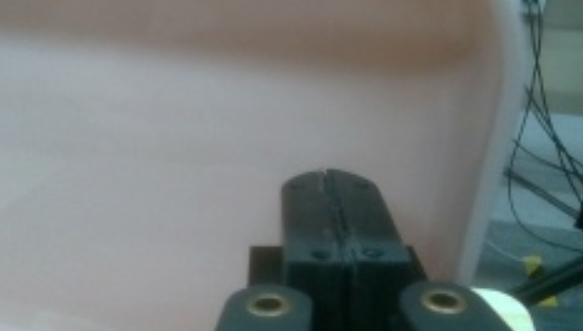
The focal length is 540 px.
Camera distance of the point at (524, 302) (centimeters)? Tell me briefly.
In camera coordinates, the point at (524, 302) has a depth of 120.7 centimeters.
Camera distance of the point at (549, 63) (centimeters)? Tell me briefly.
In camera coordinates, the point at (549, 63) has a depth of 136.7 centimeters.
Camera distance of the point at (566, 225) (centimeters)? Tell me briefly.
In camera coordinates, the point at (566, 225) has a depth of 153.3 centimeters.
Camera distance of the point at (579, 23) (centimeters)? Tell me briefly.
In camera coordinates, the point at (579, 23) has a depth of 131.3 centimeters.
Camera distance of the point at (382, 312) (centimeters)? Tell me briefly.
In camera coordinates, the point at (382, 312) has a depth of 7.8 centimeters.
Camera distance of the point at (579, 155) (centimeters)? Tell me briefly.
In camera coordinates, the point at (579, 155) has a depth of 147.6 centimeters.
